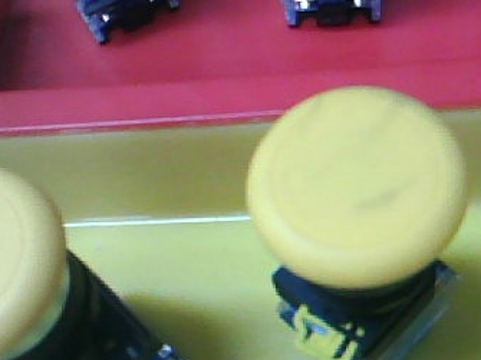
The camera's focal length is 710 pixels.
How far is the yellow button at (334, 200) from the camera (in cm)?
12.0
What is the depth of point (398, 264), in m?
0.12
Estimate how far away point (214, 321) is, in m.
0.20
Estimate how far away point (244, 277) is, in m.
0.20
